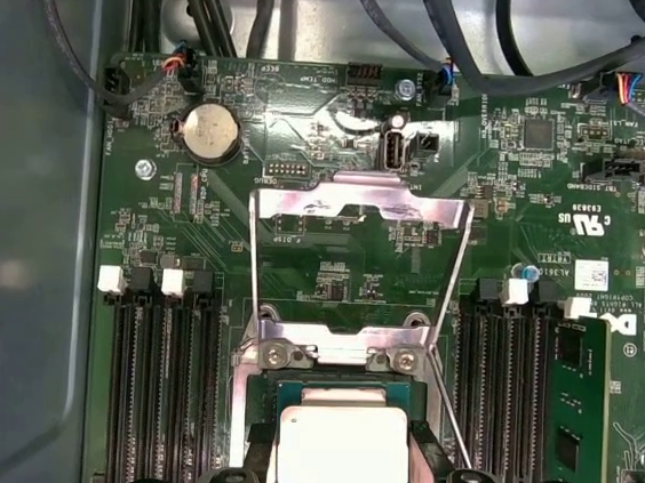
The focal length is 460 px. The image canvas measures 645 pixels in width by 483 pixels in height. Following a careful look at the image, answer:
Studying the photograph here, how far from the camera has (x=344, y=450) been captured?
147 mm

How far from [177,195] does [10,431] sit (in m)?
0.089

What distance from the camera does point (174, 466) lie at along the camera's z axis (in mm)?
157

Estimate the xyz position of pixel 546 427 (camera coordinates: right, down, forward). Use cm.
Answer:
(8.0, 6.7, 16.1)

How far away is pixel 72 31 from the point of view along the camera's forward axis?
14.7 centimetres

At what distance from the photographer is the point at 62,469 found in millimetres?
148

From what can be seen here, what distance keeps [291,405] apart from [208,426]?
32mm

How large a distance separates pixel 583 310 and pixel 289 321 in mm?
100

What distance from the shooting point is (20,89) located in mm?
122

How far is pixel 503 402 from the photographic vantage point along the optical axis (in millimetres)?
163

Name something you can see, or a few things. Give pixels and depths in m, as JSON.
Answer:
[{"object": "coin battery", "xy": [212, 130], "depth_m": 0.161}, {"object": "cpu", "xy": [342, 461], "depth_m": 0.147}, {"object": "raised metal load plate", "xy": [295, 202], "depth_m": 0.123}]

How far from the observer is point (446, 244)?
0.556 ft

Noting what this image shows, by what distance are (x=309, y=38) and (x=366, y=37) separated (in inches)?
0.92

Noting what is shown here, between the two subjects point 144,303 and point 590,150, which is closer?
point 144,303

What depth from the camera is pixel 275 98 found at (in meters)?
0.170

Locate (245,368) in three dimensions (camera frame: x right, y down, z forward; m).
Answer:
(-0.027, 0.045, 0.160)

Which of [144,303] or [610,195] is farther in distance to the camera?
[610,195]
